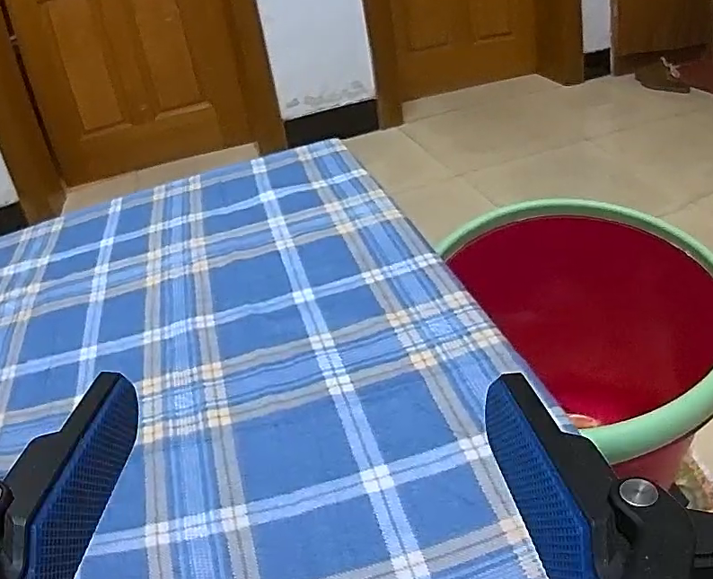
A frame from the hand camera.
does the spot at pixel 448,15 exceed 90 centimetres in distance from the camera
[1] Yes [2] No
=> 1
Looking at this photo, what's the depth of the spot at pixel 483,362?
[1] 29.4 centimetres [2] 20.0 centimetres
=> 1
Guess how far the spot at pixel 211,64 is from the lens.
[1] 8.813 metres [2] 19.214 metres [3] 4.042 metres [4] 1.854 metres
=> 4
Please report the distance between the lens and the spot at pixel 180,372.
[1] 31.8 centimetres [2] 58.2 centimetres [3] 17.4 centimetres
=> 1
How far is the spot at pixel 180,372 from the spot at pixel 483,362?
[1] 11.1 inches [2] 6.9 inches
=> 2
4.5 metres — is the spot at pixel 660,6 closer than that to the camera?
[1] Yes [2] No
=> 1
